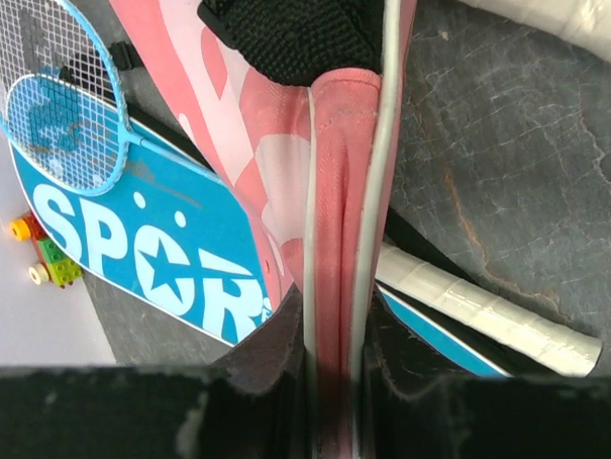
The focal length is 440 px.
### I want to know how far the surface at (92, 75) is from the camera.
About 416 millimetres from the camera.

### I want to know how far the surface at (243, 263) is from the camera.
About 403 millimetres from the camera.

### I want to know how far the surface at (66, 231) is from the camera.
About 564 millimetres from the camera.

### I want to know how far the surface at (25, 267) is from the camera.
About 615 millimetres from the camera.

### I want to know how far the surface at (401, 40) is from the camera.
About 82 millimetres from the camera.

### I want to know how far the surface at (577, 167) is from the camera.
About 226 millimetres from the camera.

